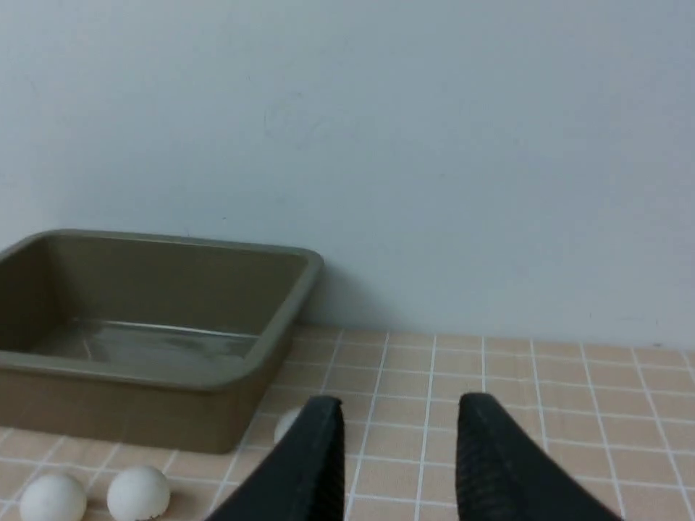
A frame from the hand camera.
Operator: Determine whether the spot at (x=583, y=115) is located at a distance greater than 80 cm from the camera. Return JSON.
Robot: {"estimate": false}
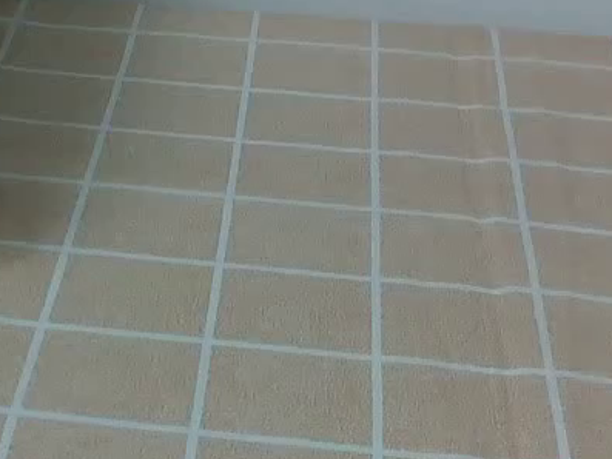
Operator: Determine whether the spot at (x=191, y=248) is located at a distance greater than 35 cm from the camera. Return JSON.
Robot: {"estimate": true}
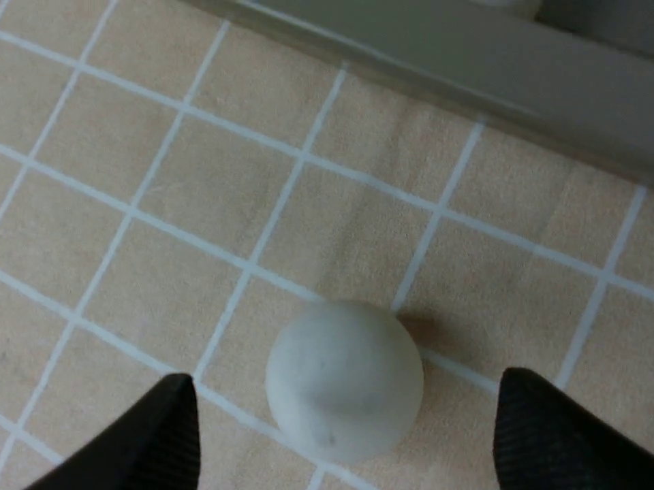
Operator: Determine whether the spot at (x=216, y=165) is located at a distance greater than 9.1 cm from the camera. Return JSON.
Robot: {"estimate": true}
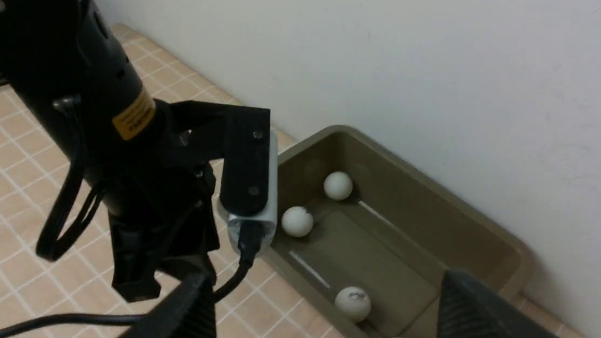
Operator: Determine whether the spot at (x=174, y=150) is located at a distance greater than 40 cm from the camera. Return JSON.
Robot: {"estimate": false}
